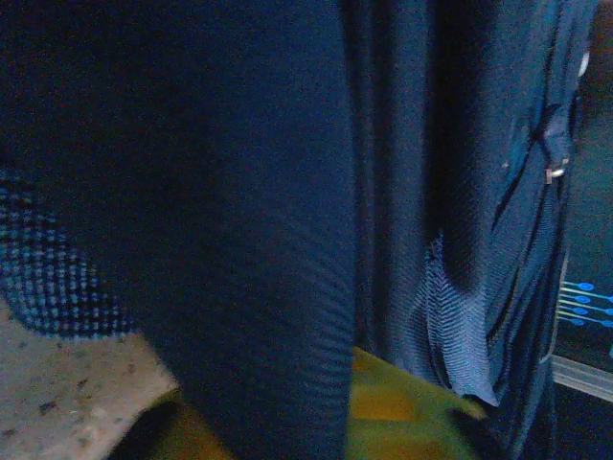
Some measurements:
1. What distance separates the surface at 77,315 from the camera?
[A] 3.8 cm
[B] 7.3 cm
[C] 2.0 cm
B
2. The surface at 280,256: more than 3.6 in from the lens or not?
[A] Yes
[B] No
B
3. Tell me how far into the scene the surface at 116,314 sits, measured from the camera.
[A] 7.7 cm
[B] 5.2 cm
A
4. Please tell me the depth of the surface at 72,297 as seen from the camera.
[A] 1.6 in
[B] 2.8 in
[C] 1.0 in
B
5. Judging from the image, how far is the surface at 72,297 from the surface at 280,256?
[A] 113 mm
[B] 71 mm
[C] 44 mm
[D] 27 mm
C
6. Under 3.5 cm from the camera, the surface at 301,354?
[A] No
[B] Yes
A
